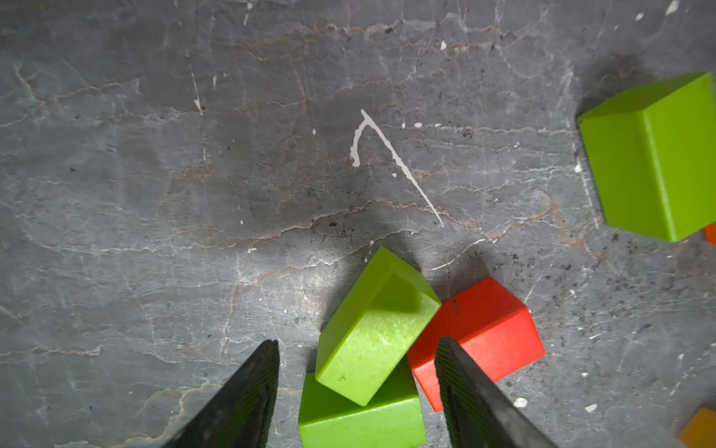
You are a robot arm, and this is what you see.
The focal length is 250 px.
Input: Please report the distance between the fingertips and the red block at (486, 318). I need it in cm. A rough figure will do. Spell it out.
Output: Seven centimetres.
Input: Along the tool's up/down axis, how far is the green block at (650, 131) from the gripper's pointing line? I need it in cm. A rough figure will do. Spell it out.
Output: Up by seven centimetres.
Input: the depth at the green block at (650, 131)? I need it in cm. A rough figure will do. Spell it out.
Output: Ten centimetres.
Input: Tell me the sideways distance I'd have to cover to line up with the green block at (650, 131). I need it in cm. A rough figure will do. Spell it out.
Output: Right by twelve centimetres.
